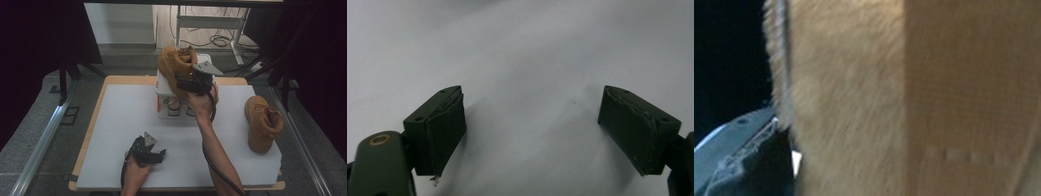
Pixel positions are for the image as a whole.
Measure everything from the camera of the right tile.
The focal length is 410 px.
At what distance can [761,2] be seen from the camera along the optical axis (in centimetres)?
141.6

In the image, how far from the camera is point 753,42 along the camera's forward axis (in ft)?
4.791

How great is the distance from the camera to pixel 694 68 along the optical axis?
51.79 inches

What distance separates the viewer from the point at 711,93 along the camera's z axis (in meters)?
1.397

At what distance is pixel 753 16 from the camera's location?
1.432 meters

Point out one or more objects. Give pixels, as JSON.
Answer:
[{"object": "boot", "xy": [981, 110]}]
